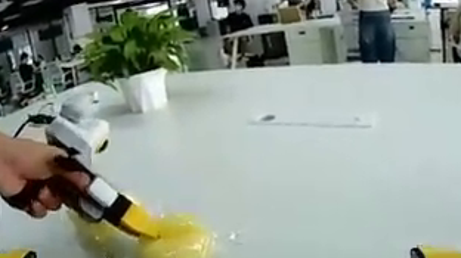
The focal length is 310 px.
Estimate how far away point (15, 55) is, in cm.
494.9
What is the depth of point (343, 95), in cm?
83.6
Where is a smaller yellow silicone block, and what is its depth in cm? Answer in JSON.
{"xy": [173, 257], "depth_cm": 29.5}
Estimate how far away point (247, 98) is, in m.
0.965
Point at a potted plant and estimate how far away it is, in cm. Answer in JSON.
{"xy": [130, 53], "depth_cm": 89.1}
